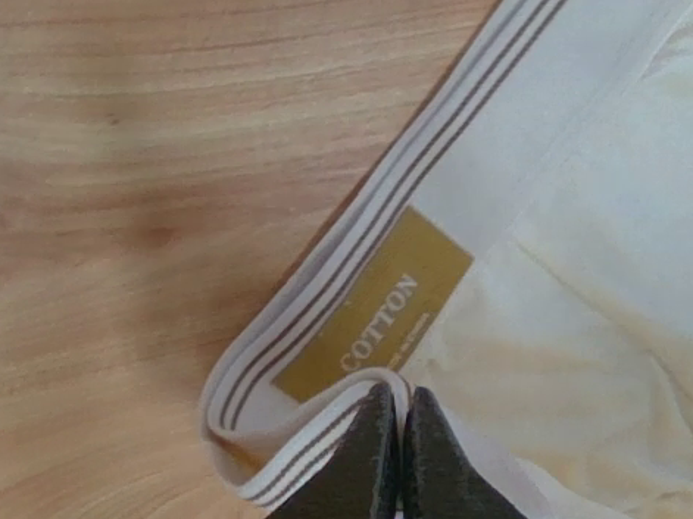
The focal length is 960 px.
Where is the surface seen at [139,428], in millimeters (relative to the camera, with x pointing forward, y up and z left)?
(238, -42, 51)

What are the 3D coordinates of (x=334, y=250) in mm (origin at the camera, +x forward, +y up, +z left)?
(238, 2, 2)

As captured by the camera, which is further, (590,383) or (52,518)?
(590,383)

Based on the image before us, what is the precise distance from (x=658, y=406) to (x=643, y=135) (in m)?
0.083

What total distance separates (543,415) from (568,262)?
0.148 ft

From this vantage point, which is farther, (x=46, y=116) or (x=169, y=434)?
(x=169, y=434)

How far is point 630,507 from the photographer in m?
0.286

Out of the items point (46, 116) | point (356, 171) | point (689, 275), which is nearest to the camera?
point (46, 116)

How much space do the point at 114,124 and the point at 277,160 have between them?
0.124 ft

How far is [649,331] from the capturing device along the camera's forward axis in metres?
0.271

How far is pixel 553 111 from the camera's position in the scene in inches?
9.57

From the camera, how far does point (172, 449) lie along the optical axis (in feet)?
0.795

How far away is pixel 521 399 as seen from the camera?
0.867 ft

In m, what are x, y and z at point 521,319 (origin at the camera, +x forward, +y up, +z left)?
(0.257, -0.017, -0.048)

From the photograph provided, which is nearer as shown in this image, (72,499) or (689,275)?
(72,499)

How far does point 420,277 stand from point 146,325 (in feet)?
0.226

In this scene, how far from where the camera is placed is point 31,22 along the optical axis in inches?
8.05

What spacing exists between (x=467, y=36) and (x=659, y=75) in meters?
0.056

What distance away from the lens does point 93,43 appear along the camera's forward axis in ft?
0.685

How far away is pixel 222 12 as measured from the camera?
0.214 metres

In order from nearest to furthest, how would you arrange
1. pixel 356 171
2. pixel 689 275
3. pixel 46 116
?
pixel 46 116, pixel 356 171, pixel 689 275

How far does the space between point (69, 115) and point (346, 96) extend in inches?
2.46

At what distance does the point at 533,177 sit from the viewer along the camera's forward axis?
247 millimetres
